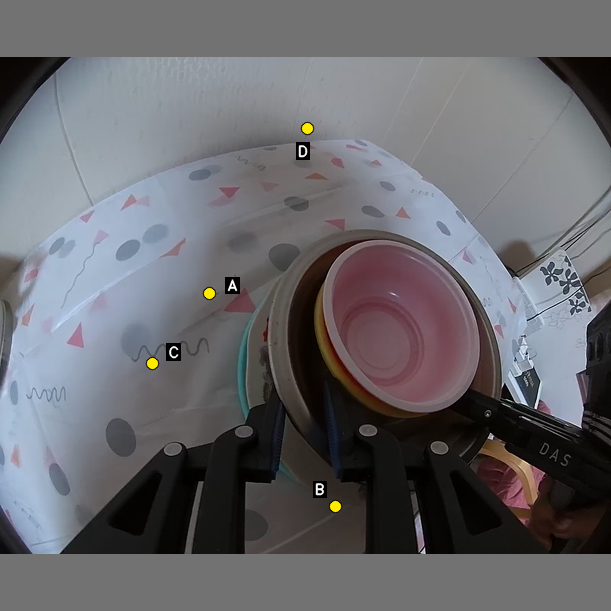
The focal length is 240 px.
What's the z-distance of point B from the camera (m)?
0.13
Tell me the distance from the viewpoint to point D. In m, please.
0.35
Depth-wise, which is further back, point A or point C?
point A
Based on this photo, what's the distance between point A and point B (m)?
0.20
